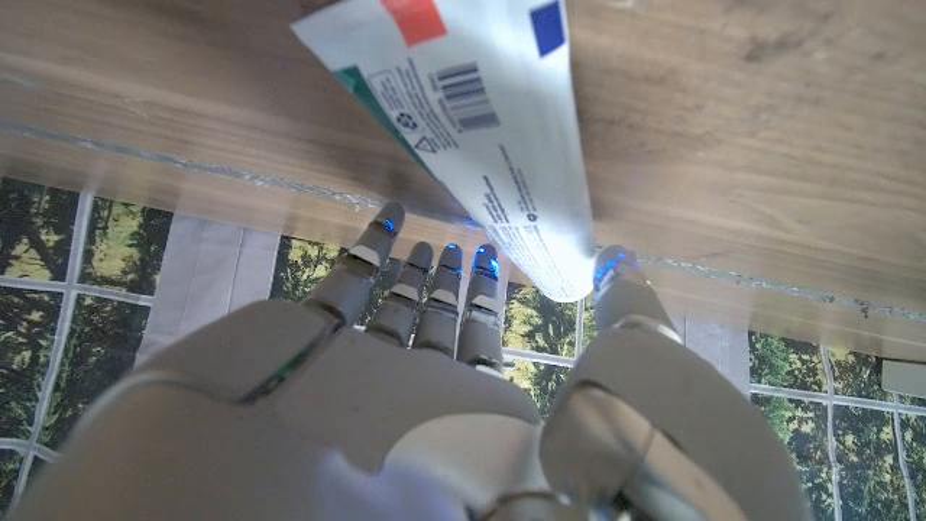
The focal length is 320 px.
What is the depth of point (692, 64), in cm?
6.6
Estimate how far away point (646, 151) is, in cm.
9.8
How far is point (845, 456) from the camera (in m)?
0.484
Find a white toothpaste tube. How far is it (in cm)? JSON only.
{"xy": [452, 65], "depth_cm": 7.0}
